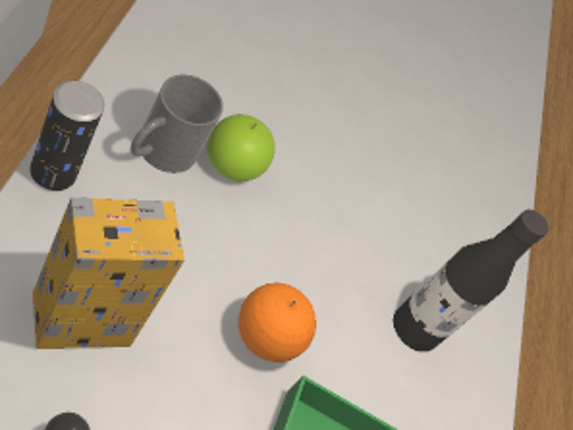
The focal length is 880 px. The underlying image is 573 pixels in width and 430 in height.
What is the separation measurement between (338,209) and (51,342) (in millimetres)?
418

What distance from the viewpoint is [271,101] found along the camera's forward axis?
117.1cm

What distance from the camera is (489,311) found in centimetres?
112.0

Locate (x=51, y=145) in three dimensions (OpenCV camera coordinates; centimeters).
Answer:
(-24.4, -7.1, 89.0)

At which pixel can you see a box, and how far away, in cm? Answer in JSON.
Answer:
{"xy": [105, 272], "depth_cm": 74.8}

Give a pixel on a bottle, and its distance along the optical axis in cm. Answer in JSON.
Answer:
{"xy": [465, 284], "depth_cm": 93.9}

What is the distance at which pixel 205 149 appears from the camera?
1076mm

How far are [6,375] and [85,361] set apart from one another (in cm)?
7.8

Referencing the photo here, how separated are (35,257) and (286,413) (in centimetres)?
29.9

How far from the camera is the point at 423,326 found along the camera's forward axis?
100.6cm

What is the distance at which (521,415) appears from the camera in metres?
2.07

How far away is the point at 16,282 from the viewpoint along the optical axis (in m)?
0.88

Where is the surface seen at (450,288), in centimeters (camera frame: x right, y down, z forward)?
(17.1, 7.6, 95.6)

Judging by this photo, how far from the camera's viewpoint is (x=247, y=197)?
1062 mm

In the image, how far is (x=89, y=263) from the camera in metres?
0.73
